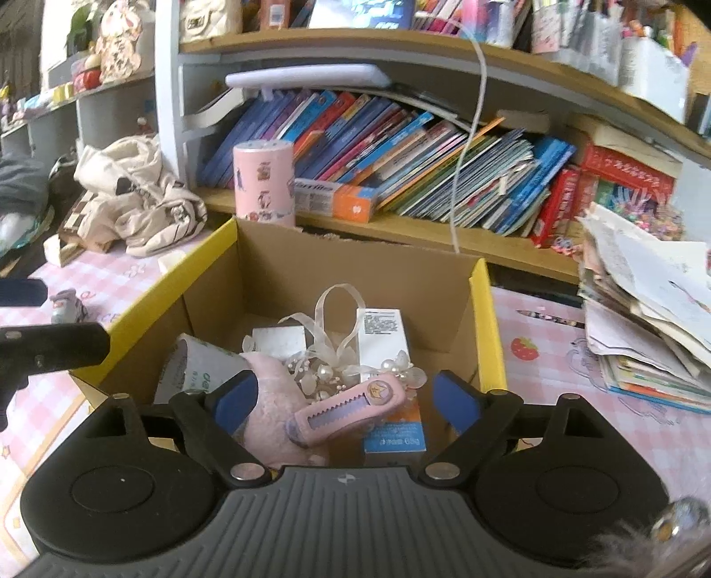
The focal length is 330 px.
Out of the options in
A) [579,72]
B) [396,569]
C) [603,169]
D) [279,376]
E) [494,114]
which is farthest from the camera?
[494,114]

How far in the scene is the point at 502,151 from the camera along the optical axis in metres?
0.422

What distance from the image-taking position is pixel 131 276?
41.8cm

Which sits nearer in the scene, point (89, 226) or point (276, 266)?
point (276, 266)

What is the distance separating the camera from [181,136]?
1.560 ft

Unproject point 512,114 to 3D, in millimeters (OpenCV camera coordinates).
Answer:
(273, -292, 428)

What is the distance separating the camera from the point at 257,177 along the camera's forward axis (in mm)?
385

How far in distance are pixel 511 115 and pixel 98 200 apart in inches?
27.51

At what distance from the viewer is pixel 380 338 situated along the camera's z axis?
0.897 ft

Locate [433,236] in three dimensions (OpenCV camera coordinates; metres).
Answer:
(0.134, -0.088, 0.477)

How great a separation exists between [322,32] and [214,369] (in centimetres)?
42.2

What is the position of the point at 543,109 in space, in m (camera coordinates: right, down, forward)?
(0.355, -0.330, 0.442)

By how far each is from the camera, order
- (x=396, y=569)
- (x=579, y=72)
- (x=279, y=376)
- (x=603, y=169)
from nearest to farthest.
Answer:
(x=396, y=569)
(x=279, y=376)
(x=579, y=72)
(x=603, y=169)

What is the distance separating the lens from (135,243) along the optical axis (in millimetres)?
466

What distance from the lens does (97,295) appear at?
0.378 meters

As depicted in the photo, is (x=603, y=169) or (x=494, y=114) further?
(x=494, y=114)

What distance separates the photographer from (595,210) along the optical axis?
39.9 centimetres

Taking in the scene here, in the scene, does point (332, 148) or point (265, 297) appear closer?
point (265, 297)

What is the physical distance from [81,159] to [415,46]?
0.568 meters

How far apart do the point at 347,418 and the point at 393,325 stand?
0.120 meters

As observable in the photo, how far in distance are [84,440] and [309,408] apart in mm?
144

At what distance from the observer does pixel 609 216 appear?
1.259 ft

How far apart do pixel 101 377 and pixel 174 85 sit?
48.0 centimetres
